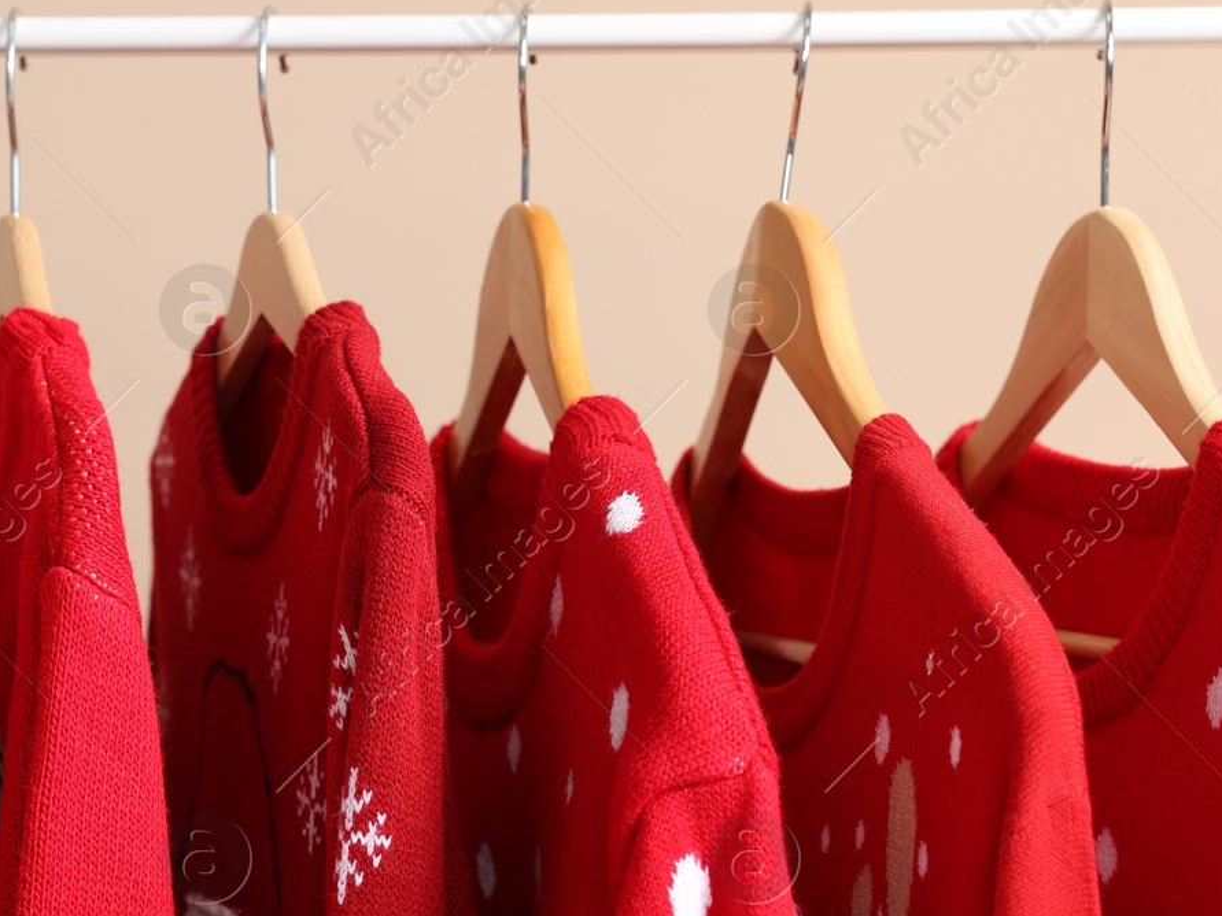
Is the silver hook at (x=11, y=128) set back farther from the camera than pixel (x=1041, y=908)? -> Yes.
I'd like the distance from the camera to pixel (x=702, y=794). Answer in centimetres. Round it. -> 57 cm.
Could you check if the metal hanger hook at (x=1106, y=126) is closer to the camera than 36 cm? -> No.
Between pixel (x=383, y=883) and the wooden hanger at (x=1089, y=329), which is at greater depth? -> The wooden hanger at (x=1089, y=329).
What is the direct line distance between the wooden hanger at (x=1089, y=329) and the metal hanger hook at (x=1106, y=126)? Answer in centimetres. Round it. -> 8 cm.
